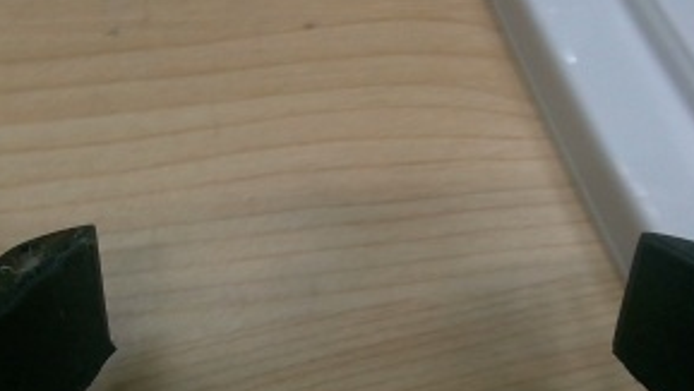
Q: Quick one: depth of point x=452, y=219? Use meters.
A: 0.123 meters
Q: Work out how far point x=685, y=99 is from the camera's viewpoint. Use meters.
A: 0.143 meters
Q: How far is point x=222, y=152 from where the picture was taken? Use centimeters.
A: 12.7 centimeters
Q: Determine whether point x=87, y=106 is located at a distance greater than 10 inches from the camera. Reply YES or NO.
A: NO
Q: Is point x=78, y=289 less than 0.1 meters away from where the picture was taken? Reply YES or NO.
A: YES
